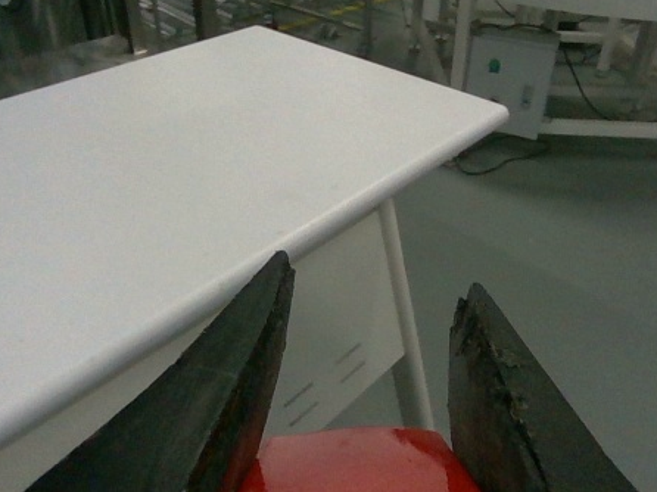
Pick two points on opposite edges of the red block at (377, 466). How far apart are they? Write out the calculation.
Real size ≈ 2.7 cm
Endpoints: (255, 466), (461, 466)
Size in the image = 461 - 255 = 206 px
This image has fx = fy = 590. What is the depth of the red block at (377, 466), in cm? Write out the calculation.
Depth = focal length × real size / size in the image = 590 × 2.7 / 206 = 7.7 cm
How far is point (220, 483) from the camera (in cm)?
7.3
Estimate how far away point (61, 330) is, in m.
0.421
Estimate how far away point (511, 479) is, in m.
0.073
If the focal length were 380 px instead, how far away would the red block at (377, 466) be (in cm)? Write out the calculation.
Depth = focal length × real size / size in the image = 380 × 2.7 / 206 = 5.0 cm
